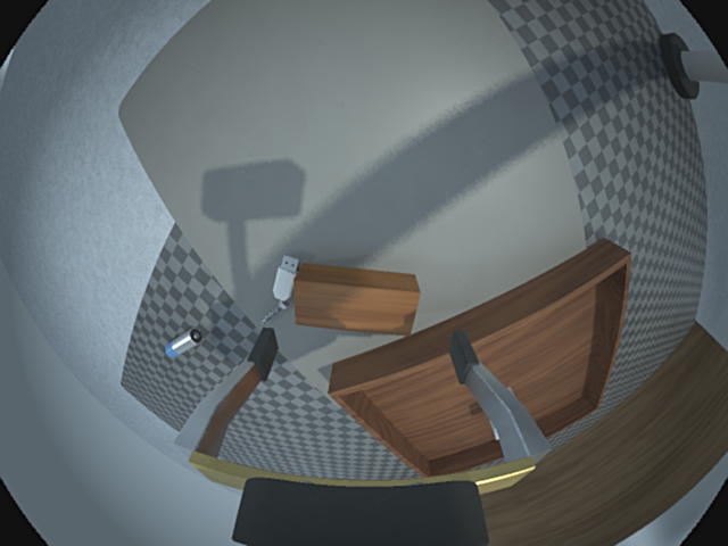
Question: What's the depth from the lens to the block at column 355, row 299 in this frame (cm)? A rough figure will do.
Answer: 18 cm.

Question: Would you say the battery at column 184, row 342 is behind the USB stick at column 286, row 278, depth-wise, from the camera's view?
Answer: Yes.

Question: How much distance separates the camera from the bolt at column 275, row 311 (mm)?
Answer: 213 mm.

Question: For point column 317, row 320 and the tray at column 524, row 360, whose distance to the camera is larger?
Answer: The tray at column 524, row 360.

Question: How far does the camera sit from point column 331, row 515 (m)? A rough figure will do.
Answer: 0.05 m.

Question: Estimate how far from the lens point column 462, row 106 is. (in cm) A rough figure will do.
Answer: 14 cm.

